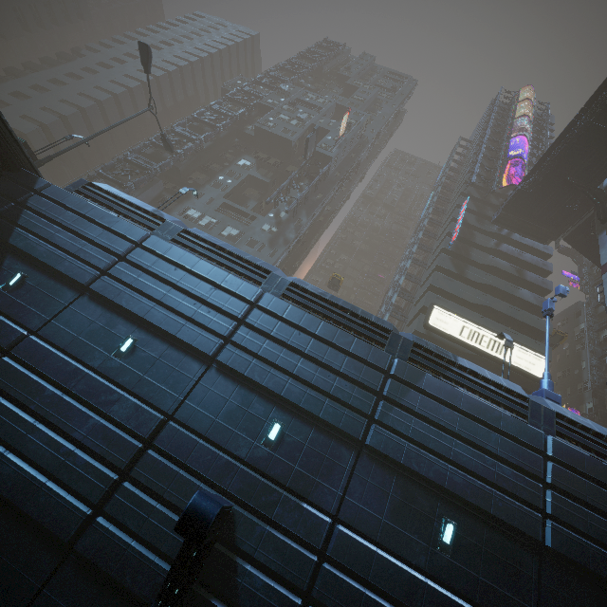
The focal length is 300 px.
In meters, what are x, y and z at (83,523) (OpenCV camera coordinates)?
(-5.86, 5.86, 8.10)

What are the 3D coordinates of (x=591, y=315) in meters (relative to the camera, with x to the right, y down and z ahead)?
(36.87, 1.52, 38.88)

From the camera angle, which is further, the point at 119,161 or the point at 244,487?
the point at 119,161

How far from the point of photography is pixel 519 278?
32500mm

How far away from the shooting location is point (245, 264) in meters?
14.2

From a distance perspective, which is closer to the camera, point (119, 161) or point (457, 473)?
point (457, 473)

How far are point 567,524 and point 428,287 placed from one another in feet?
76.1

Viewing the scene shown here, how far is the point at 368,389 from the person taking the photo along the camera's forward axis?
11.2 meters

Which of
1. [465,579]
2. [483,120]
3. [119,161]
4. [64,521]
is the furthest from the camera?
[483,120]

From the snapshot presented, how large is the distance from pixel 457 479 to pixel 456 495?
0.47 meters

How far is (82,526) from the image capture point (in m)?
8.07

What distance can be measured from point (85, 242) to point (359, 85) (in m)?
61.9

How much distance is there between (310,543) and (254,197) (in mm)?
38665

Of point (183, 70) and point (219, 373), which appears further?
point (183, 70)

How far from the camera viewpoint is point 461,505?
963cm

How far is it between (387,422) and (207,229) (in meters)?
30.0

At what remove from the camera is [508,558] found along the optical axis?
9.04m

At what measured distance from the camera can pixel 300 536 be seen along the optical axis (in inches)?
335

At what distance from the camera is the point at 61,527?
7961 millimetres

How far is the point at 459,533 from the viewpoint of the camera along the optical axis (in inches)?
363

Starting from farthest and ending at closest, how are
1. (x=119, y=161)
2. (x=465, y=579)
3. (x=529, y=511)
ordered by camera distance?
(x=119, y=161) → (x=529, y=511) → (x=465, y=579)

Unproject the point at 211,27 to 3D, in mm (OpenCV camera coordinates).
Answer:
(-20393, -61391, 67625)

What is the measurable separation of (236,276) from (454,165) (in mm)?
70902
